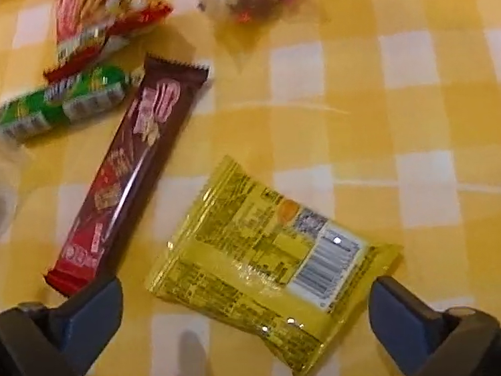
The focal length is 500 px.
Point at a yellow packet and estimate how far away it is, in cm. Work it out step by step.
Location: (275, 263)
Edges: (238, 329), (310, 208)
Apparent span = √((310 − 238)² + (329 − 208)²) = 141 px
Actual span ≈ 5.7 cm
Distance from the camera = focal length × actual span ÷ apparent span = 500 × 5.7 ÷ 141 = 20.2 cm
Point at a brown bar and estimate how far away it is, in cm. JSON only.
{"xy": [128, 183], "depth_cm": 22.6}
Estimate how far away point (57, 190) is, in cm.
25.0
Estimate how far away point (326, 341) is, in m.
0.19
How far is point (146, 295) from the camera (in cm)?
21.9
